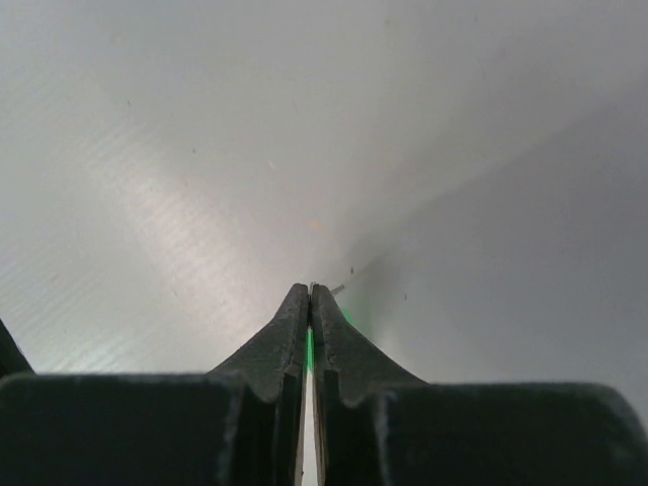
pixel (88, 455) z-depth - 3.0 cm.
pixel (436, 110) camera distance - 17.0 cm.
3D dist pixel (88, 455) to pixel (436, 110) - 16.6 cm.
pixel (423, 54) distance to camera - 16.8 cm.
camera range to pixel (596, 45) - 15.9 cm.
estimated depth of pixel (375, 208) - 17.7 cm.
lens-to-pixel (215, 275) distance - 19.1 cm.
